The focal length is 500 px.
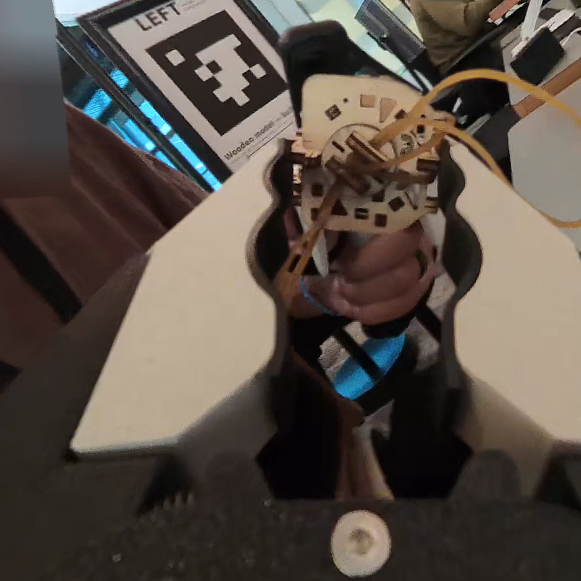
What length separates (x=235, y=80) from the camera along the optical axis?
2.328ft

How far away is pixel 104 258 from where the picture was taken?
0.363 m

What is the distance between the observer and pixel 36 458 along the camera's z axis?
0.071m

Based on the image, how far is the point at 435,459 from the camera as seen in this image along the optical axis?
290 mm

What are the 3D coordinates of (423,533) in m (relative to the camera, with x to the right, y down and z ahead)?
(0.014, 0.024, 0.054)

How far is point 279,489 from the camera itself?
322 millimetres

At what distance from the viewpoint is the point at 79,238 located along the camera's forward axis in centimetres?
36.0

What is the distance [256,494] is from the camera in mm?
64

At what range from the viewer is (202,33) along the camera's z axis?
0.699 meters

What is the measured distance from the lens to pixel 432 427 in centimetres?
30.0
